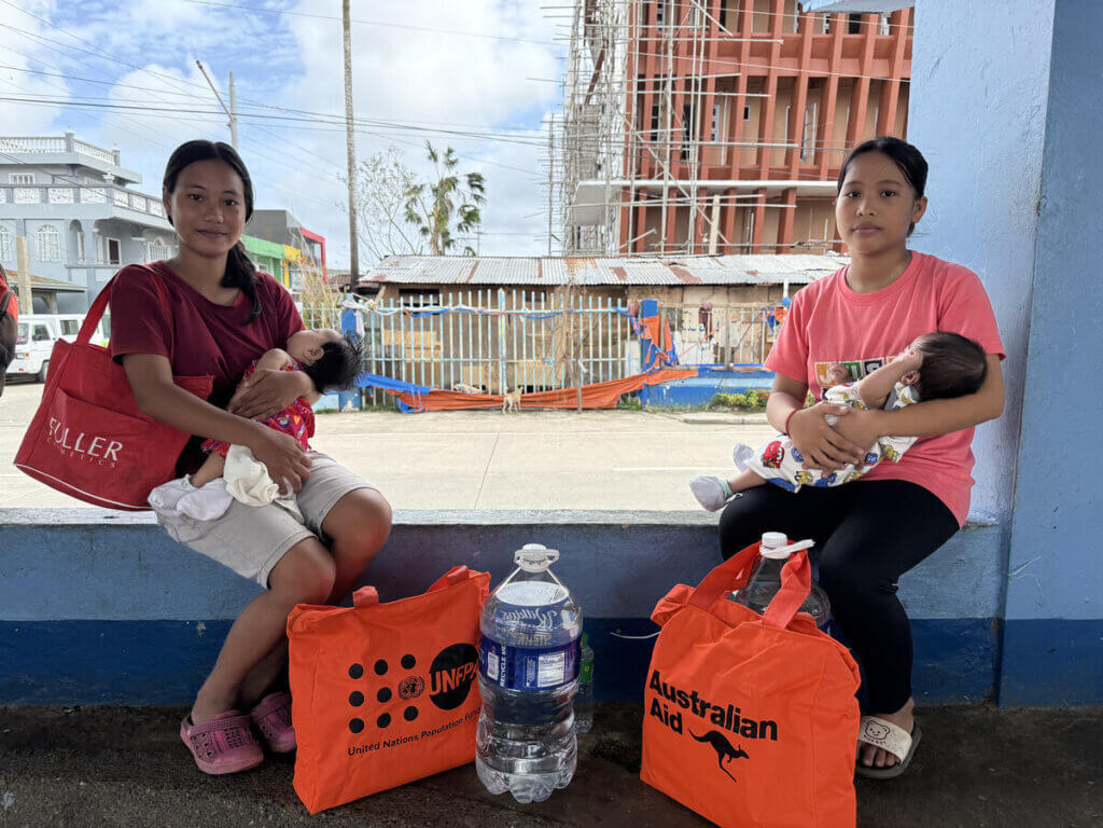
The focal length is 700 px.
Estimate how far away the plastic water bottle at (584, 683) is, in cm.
213.1
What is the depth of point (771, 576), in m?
1.98
